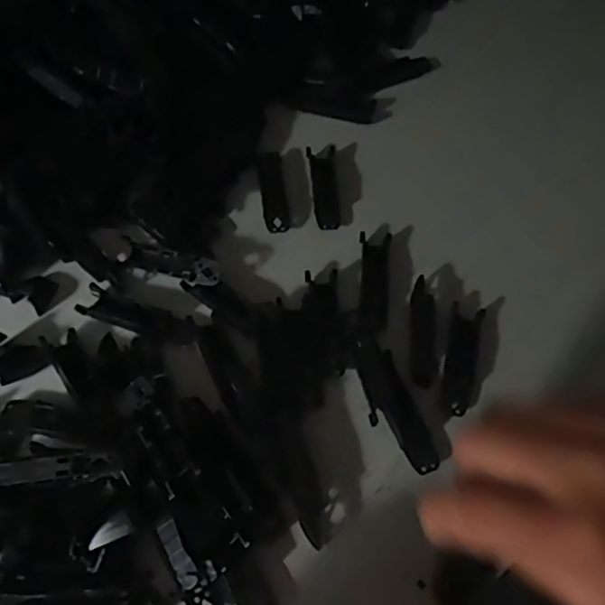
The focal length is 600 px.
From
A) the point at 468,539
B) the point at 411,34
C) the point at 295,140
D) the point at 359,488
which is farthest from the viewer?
the point at 411,34

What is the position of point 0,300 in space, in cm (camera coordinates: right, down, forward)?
(-17.0, -0.1, 33.7)

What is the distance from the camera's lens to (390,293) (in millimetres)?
347

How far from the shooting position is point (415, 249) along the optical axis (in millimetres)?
369

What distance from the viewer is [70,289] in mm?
342

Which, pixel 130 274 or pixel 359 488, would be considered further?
pixel 130 274

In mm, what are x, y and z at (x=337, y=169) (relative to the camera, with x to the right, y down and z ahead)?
(23, -87, 390)

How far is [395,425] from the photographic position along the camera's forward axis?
0.987 feet

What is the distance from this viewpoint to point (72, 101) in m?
0.397

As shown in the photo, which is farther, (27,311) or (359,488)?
(27,311)

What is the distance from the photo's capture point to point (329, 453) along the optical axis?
300mm

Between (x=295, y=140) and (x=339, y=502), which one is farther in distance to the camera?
(x=295, y=140)

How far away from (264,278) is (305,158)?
97mm

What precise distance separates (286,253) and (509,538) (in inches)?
8.25

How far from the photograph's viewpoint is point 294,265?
1.175 ft

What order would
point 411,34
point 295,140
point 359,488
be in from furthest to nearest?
point 411,34, point 295,140, point 359,488

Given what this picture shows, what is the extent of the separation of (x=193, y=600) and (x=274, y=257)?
0.621 feet

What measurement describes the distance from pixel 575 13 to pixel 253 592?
61.4 centimetres

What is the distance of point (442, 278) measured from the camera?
357 mm

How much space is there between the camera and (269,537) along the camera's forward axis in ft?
0.905

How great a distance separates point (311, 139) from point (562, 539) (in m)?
0.300

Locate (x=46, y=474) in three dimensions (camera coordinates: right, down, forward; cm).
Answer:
(-11.6, 7.8, 27.0)

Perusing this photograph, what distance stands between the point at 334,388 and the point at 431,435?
0.181 feet
